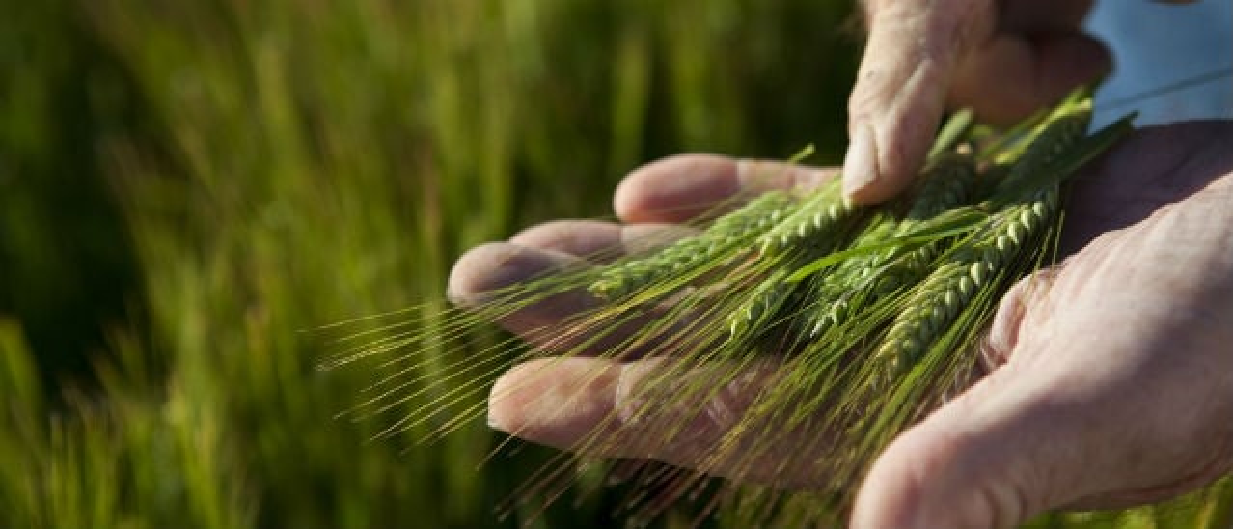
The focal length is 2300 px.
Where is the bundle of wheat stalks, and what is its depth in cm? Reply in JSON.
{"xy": [792, 311], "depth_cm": 53.9}
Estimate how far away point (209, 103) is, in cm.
80.0
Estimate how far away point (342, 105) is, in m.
0.79
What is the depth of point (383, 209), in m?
0.70
